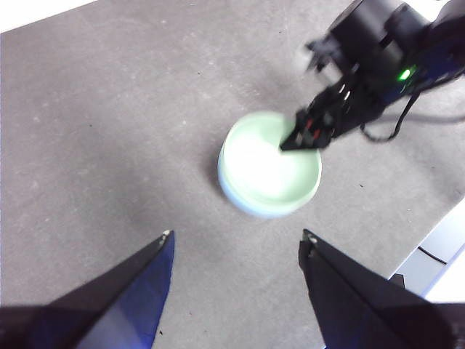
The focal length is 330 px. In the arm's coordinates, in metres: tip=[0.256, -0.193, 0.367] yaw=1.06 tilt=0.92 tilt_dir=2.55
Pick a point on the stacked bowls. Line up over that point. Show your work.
Stacked bowls: at (269, 163)
Going straight down, the gripper lands at: (211, 339)
Gap right in the picture ≈ 0.074 m
Gap up in the picture ≈ 0.225 m
Picture right, in the arm's axes = (cos(yaw), sin(yaw)) = (cos(1.06), sin(1.06)) = (0.489, 0.872)
Picture up, in the arm's axes = (-sin(yaw), cos(yaw)) = (-0.872, 0.489)
Move = gap right × picture right + gap up × picture up = 0.074 × (0.489, 0.872) + 0.225 × (-0.872, 0.489) = (-0.160, 0.175) m
Target = tip + move = (0.256, -0.193) + (-0.160, 0.175) = (0.096, -0.018) m
Distance to move = √((-0.160)² + 0.175²) = 0.237 m
Lined up before moving (within 0.02 m)? 0.237 ≥ 0.02, so no
